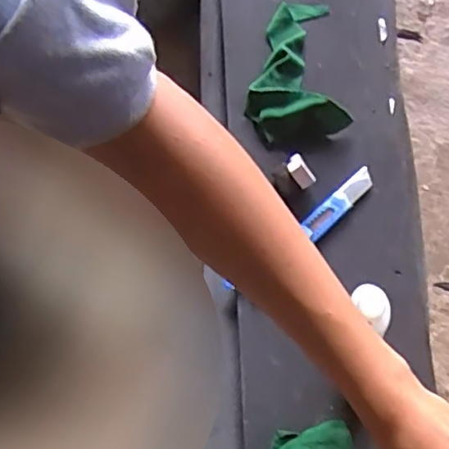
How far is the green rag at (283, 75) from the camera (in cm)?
59.1
